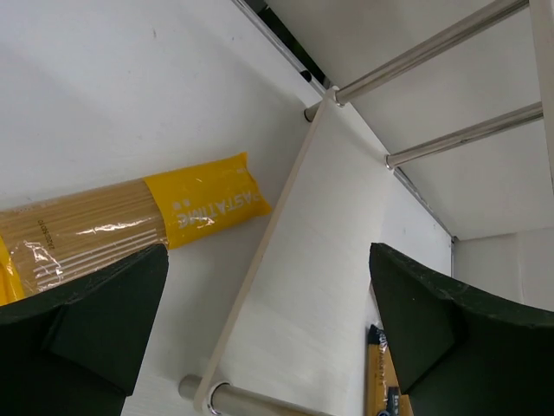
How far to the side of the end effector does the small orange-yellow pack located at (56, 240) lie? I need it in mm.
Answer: My estimate is 181 millimeters to the left.
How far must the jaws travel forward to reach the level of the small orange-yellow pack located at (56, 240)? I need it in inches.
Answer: About 3.1 inches along the axis.
